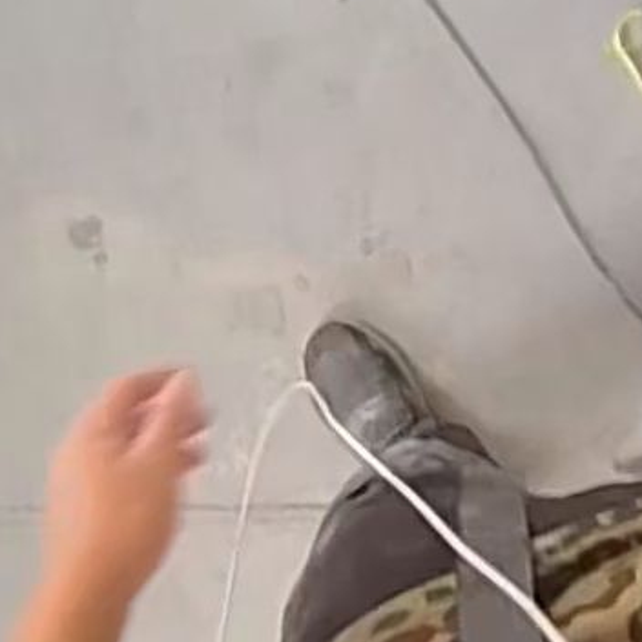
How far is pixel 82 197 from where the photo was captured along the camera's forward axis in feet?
4.375

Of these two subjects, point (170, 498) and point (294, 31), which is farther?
point (294, 31)

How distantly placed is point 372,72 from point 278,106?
0.110 meters

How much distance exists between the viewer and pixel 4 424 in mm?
1334

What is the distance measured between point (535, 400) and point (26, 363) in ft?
1.802

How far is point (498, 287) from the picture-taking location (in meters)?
1.317

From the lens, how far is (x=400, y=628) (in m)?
0.558

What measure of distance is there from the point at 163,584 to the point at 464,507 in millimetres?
825

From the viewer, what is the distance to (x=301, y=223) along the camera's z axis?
4.386ft

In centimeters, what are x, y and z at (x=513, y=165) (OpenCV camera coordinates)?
(20.6, -16.7, 131.4)

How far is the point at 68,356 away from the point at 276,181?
30.0 cm

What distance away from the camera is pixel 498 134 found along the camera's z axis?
4.304 feet

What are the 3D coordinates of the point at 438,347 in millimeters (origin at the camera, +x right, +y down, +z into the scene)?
(125, 27, 1319)

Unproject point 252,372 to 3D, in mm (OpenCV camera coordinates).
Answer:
(-74, 56, 1320)

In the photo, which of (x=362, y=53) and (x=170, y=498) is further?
(x=362, y=53)

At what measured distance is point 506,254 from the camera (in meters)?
1.316

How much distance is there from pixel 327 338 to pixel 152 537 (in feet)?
2.455

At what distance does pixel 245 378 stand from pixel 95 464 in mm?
750

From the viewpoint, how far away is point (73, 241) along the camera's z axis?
4.382 feet

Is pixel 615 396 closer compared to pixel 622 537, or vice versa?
pixel 622 537

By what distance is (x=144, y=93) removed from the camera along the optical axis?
52.21 inches
